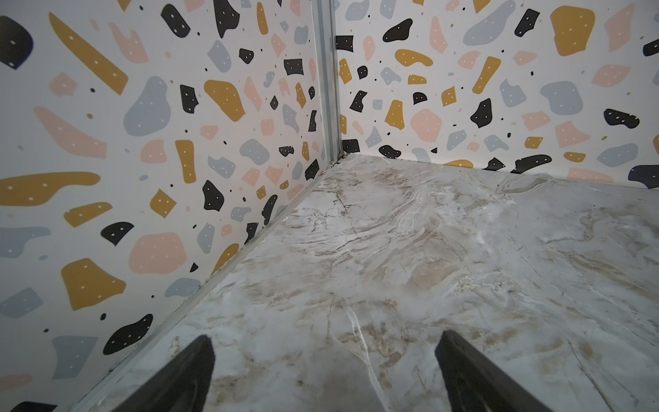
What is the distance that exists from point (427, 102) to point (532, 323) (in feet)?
1.231

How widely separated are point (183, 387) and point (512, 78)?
514 mm

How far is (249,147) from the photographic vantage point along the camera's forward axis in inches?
14.35

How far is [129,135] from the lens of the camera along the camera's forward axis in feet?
0.760

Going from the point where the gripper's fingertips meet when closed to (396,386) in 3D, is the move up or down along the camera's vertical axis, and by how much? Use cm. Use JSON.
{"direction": "down", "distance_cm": 7.1}

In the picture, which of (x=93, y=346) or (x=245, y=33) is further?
(x=245, y=33)

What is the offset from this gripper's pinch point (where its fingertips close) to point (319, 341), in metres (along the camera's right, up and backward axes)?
(-0.006, -0.056, -0.114)

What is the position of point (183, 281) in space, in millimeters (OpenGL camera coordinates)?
(-194, -84, -313)

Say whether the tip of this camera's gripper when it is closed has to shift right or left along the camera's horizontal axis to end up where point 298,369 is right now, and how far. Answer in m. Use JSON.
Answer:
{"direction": "left", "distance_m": 0.022}

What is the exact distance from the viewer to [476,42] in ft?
1.188

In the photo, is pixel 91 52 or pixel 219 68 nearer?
pixel 91 52

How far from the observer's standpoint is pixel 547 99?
1.172 ft

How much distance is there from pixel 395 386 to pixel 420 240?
0.162 m

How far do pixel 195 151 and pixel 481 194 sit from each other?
0.413 m

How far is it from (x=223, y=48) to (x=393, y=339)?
0.371 meters

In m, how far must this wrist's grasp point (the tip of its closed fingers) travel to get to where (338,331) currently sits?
0.129

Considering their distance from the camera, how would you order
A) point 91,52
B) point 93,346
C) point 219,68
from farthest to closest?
point 219,68, point 93,346, point 91,52

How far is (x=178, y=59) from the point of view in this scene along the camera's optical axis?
255mm

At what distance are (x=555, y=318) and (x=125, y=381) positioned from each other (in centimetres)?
37.8

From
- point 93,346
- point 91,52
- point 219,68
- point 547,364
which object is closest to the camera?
point 547,364

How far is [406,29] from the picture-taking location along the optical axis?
393mm

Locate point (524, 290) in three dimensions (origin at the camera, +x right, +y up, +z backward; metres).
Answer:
(0.194, -0.069, -0.224)

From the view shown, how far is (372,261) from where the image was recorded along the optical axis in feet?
0.896

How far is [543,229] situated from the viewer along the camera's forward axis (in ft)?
0.932

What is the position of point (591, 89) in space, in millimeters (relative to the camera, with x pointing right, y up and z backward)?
(382, 168, -331)

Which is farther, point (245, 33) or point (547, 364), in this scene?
point (245, 33)

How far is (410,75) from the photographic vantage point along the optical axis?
43.0 centimetres
